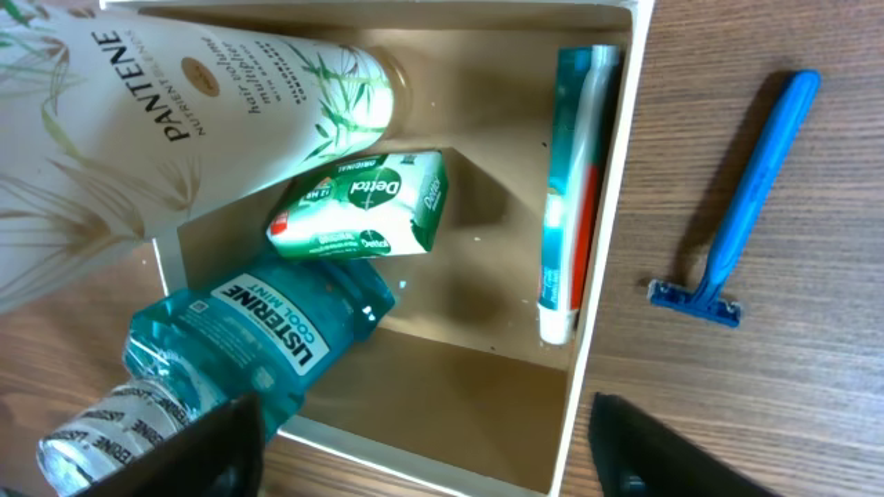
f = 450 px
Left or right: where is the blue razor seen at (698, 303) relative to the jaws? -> Right
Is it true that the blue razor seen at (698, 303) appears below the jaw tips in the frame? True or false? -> False
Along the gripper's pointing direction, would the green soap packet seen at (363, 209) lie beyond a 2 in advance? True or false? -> True
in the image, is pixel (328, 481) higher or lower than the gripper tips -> Lower
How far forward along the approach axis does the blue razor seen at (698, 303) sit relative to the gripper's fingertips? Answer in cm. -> 11.1 cm
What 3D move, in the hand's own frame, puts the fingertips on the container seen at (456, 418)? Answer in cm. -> Right: 0.9 cm, then down: 10.3 cm, then forward: 9.9 cm
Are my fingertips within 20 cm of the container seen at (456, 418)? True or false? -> True
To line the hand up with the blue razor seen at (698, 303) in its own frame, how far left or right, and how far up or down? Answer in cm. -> Right: 12.3 cm, then down: 4.1 cm
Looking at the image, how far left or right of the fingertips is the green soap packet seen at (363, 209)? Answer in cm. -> Left: 3.5 cm
